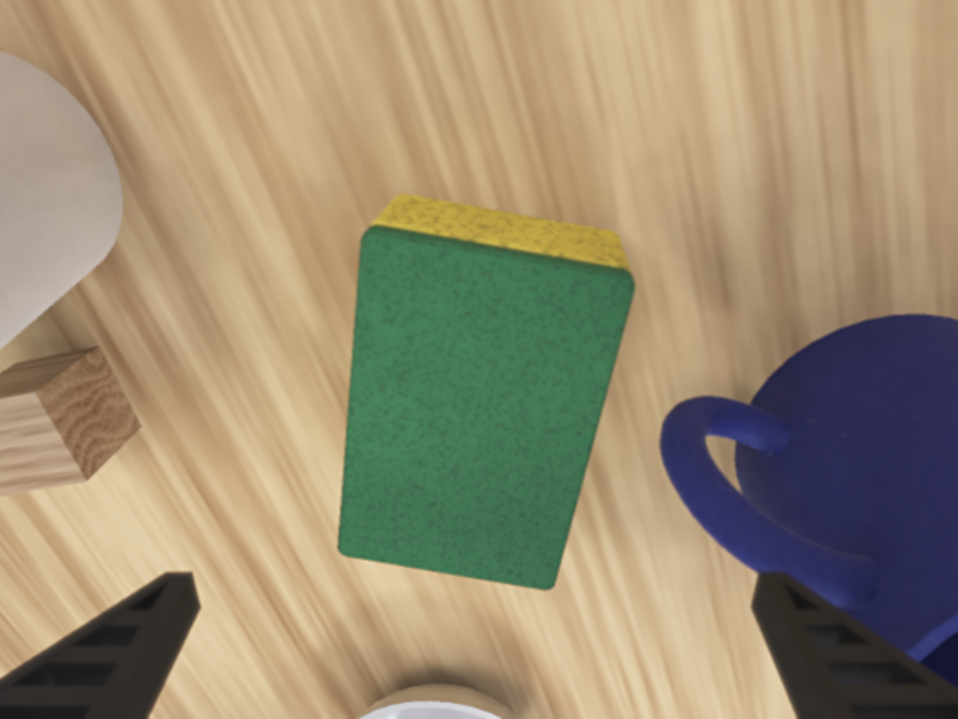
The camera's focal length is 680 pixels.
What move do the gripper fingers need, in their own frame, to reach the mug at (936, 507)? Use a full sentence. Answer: I can touch the mug at (936, 507) with my fingertips by moving 83 millimetres right, 6 millimetres up and 14 millimetres forward.
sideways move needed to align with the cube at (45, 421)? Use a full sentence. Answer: With respect to the gripper tips, the lateral displacement of the cube at (45, 421) is 114 millimetres left.
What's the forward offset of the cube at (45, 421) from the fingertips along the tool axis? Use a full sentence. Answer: The gripper's remaining advance to be level with the cube at (45, 421) is 68 millimetres.
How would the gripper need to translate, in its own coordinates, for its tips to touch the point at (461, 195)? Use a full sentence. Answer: To touch the point at (461, 195), the robot must shift its gripper 5 millimetres left, 45 millimetres up and 89 millimetres forward.
